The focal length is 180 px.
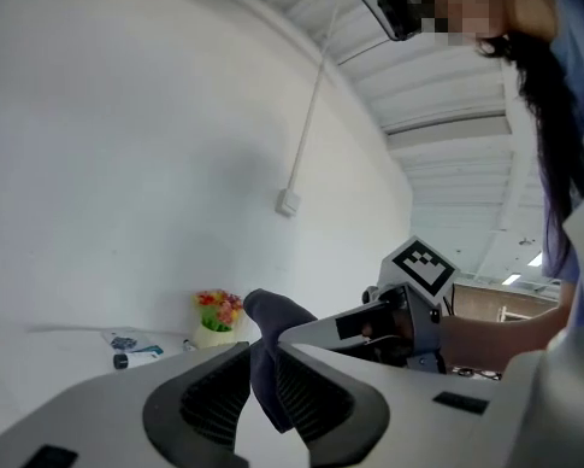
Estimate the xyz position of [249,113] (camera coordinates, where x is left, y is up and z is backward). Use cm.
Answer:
(15.2, 48.0, -65.0)

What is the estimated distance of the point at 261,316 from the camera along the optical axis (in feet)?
0.645

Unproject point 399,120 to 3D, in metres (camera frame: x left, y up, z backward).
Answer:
(-0.998, 1.042, -1.468)

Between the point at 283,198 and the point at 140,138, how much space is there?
53.6cm

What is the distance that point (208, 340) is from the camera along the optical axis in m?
0.432

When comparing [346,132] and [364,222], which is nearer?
[346,132]

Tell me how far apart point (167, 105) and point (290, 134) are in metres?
0.520

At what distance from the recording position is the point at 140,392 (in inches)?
1.46

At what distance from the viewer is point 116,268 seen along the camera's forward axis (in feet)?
1.163

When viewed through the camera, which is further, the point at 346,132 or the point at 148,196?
the point at 346,132

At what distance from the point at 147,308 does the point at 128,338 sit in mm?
108

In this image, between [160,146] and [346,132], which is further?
[346,132]

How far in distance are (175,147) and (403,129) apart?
192.6 cm

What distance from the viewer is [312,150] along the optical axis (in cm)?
89.4

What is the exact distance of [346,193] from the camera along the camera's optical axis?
1101mm

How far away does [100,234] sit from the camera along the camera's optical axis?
1.080 feet

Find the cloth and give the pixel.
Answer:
(264, 346)

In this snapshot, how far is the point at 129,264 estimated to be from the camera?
0.381 metres
